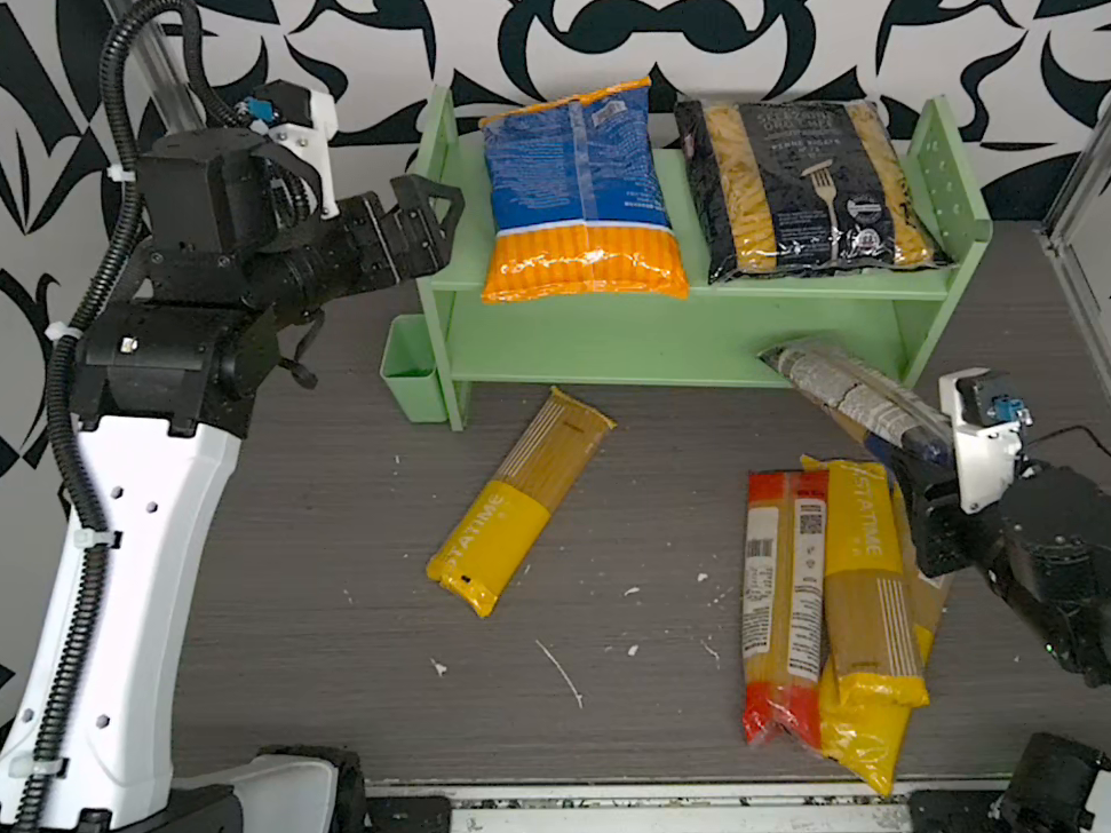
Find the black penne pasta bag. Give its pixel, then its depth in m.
(807, 187), 0.802 m
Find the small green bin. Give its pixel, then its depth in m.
(409, 364), 1.053 m
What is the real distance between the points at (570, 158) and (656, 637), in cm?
48.2
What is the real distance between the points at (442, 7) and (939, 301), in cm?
64.6
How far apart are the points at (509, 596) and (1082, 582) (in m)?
0.577
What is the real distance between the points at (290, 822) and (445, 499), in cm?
39.7
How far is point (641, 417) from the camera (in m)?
1.036
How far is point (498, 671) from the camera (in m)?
0.849
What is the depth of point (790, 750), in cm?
77.9
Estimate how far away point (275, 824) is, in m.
0.571
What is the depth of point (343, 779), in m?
0.667
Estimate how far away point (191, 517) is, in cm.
43.6
